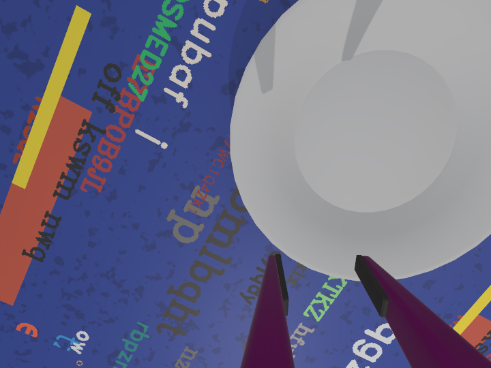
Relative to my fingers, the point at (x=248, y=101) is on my left.
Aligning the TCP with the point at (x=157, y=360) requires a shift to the left.
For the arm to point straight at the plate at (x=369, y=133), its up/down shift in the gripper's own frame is 1.6 inches up.
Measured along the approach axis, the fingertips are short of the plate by 2.5 inches.
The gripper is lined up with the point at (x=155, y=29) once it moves 3.0 inches left and 3.6 inches up.
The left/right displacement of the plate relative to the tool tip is 1.5 inches right.
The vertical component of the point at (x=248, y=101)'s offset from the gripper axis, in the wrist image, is 2.3 inches up.
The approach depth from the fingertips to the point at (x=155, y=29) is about 2.7 inches.
